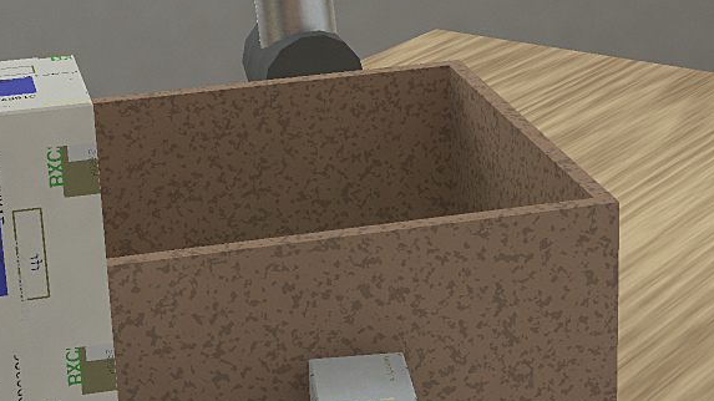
(1) Which has more distance from the camera: the spot at [460, 184] or the spot at [405, 52]? Tell me briefly.
Solution: Looks like the spot at [405, 52].
(2) What's the extra depth of the spot at [482, 71] beyond the spot at [462, 267] in inches? Tell me briefly.
Solution: It's 36.6 inches deeper.
(3) Estimate the extra distance from the camera to the spot at [682, 248] compared with the spot at [575, 219]. Give it in inches. Tell me briefly.
Solution: Around 21.1 inches deeper.
(4) What depth does the camera see the spot at [369, 218] at in inches? Tell me briefly.
Solution: Roughly 35.0 inches from the viewpoint.
